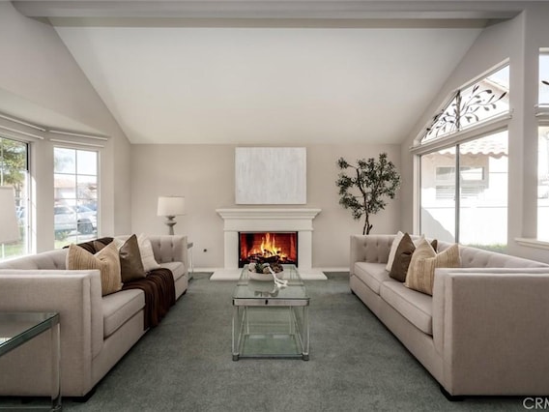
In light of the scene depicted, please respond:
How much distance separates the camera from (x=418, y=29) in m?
3.79

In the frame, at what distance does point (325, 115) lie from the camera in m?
5.05

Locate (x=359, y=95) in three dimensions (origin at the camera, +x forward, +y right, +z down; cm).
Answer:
(468, 126, -165)

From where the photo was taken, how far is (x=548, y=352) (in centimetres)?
194

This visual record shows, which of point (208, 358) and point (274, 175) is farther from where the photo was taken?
point (274, 175)

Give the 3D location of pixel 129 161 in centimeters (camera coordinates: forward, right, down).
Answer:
(553, -260, -80)

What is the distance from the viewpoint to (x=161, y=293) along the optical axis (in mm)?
3195

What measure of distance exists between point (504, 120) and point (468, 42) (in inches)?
48.8

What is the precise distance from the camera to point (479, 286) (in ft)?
6.38

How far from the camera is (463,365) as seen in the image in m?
1.95

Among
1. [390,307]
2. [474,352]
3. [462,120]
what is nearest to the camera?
[474,352]

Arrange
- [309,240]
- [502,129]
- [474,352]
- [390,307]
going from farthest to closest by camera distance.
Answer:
[309,240] → [502,129] → [390,307] → [474,352]

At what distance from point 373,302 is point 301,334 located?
0.96 metres

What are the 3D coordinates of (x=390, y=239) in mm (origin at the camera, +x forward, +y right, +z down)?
(4127, 1529, 438)

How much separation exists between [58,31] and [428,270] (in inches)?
184

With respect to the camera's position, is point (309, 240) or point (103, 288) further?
point (309, 240)

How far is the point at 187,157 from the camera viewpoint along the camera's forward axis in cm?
561

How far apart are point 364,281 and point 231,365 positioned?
193cm

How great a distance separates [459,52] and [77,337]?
16.4ft

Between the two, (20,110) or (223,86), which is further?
(223,86)

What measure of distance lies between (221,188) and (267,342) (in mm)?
3392

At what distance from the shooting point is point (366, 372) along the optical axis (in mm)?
2271

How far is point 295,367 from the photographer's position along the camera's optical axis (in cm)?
234
